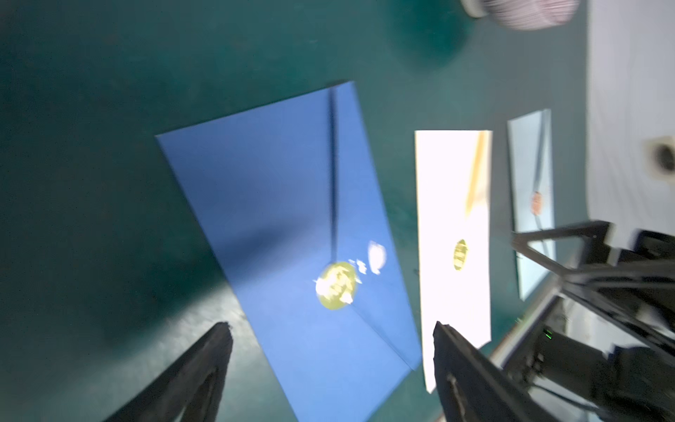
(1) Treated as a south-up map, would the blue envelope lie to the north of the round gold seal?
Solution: no
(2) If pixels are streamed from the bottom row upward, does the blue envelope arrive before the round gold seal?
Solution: no
